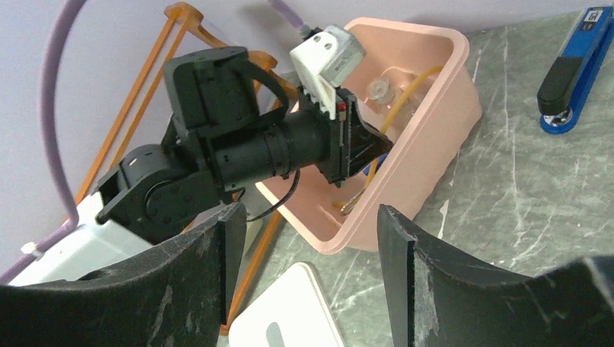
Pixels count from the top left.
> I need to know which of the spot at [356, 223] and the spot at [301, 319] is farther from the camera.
spot at [301, 319]
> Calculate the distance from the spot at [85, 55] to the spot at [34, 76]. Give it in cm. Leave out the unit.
8.5
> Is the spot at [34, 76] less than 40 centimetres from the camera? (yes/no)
no
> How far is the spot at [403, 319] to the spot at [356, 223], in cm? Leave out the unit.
28.2
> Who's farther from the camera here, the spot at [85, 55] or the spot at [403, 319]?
spot at [85, 55]
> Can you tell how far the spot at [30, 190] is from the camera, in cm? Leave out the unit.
59.5
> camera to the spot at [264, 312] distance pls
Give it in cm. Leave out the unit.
60.1
